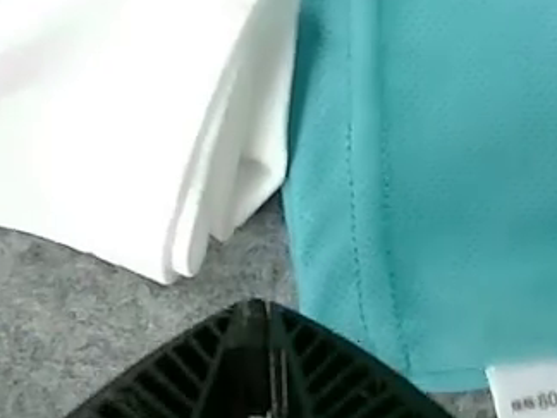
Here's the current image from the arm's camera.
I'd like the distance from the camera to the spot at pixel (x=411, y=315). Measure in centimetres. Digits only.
16.5
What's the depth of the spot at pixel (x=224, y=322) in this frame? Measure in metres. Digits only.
0.125
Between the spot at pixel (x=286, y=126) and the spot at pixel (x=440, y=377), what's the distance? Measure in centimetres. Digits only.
6.4
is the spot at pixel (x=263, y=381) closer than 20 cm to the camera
Yes
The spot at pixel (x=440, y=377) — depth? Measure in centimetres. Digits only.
16.7
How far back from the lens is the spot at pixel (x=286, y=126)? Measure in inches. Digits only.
5.9
